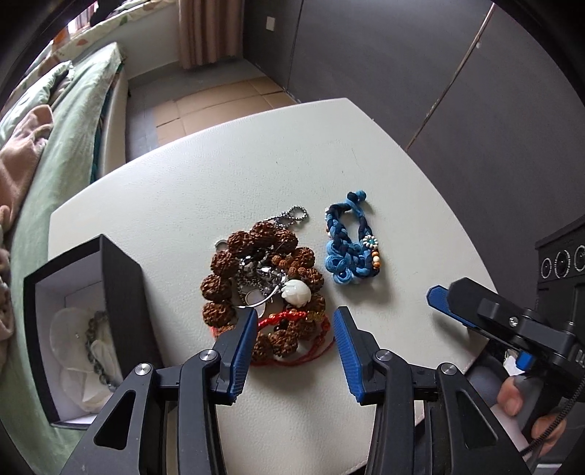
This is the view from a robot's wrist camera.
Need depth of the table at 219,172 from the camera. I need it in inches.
The table at 219,172 has a depth from the camera of 7.6 in.
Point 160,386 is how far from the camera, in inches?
From the lens, point 160,386 is about 2.4 in away.
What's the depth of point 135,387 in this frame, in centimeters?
Point 135,387 is at a depth of 5.3 cm.
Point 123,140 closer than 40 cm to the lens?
no
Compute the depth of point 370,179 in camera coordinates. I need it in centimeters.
The z-distance from the camera to point 370,179 is 21.2 cm.
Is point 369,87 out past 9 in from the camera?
yes
